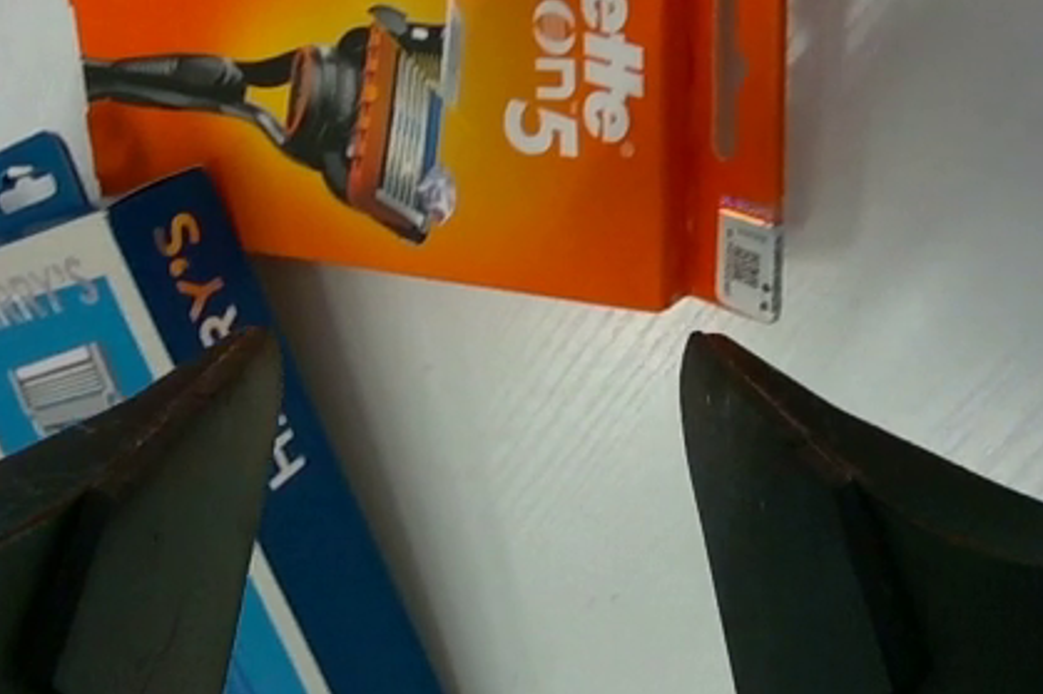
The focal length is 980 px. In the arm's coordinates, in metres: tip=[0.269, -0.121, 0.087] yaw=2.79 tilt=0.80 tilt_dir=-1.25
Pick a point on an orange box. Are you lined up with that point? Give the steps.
Orange box: at (471, 53)
Where the gripper would land, going straight down: (630, 236)
Offset right in the image ≈ -0.037 m
Offset up in the image ≈ 0.035 m
Image right, in the arm's axes = (cos(yaw), sin(yaw)) = (cos(2.79), sin(2.79)) = (-0.939, 0.344)
Image up, in the arm's axes = (-sin(yaw), cos(yaw)) = (-0.344, -0.939)
Move = offset right * image right + offset up * image up = -0.037 * (-0.939, 0.344) + 0.035 * (-0.344, -0.939) = (0.023, -0.046) m
Target = tip + move = (0.269, -0.121) + (0.023, -0.046) = (0.292, -0.167) m
Length of the move = sqrt(0.023^2 + (-0.046)^2) = 0.051 m
Lined up (within 0.02 m)? 0.051 >= 0.02, so no
